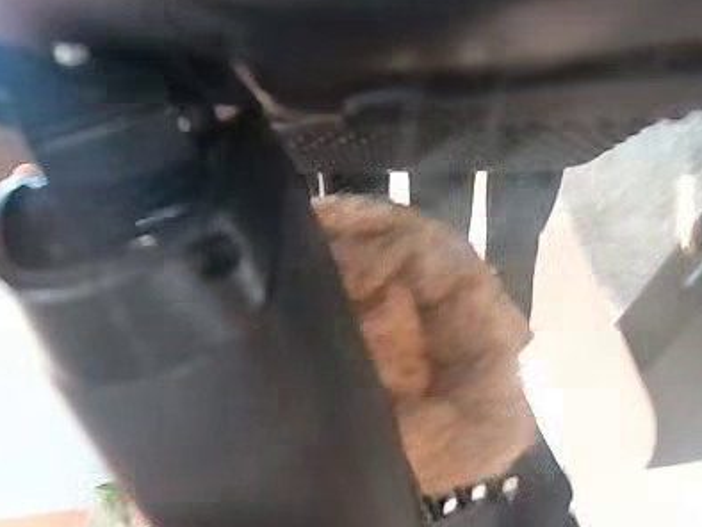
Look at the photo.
**Question:** What's the range from the camera to the spot at <316, 369> in centimeters? A rough figure will do. Tell me briefly.
**Answer:** 7 centimetres or so.

**Question:** Less than 3 centimetres between the lens and the spot at <351, 111>?
**Answer:** nope

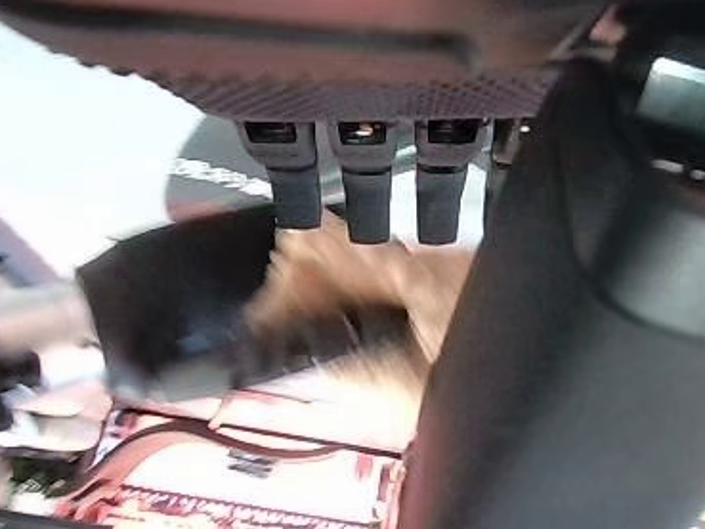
**Question:** What's the range from the camera to the spot at <325, 73> in centimeters? A rough figure will do. Tell me briefly.
**Answer:** 6 centimetres or so.

**Question:** Less than 40 centimetres between the lens and the spot at <2, 411>?
**Answer:** yep

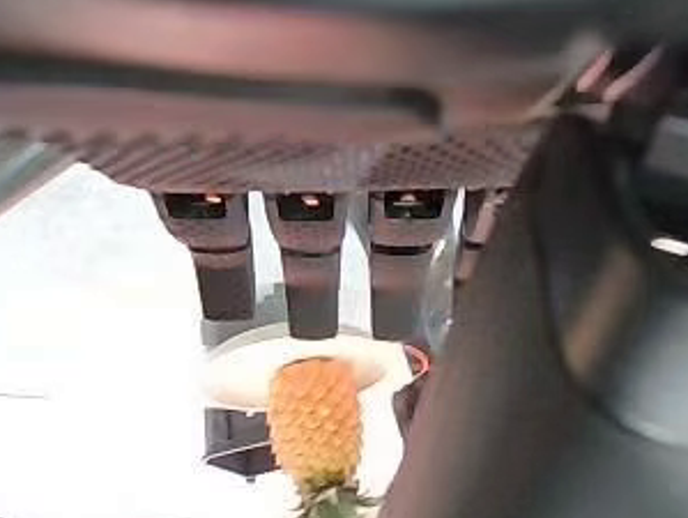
**Question:** What's the range from the camera to the spot at <123, 130> in centimeters? A rough figure will do. Tell me briefly.
**Answer:** 7 centimetres or so.

**Question:** Less than 4 centimetres between the lens and the spot at <537, 463>?
**Answer:** nope

